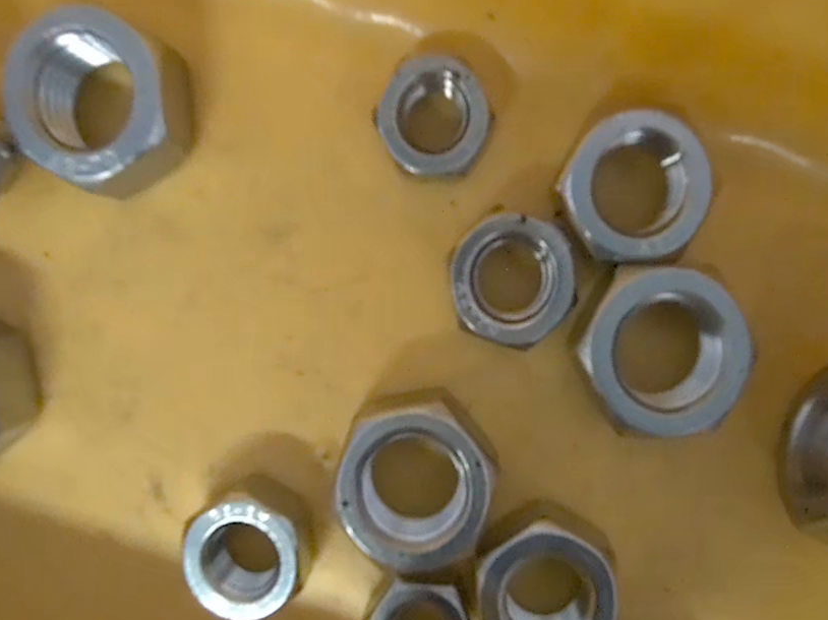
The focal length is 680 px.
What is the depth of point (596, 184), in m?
0.107
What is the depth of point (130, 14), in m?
0.109
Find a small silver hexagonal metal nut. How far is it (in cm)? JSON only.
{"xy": [417, 545], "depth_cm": 10.6}
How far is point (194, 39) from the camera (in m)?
0.108
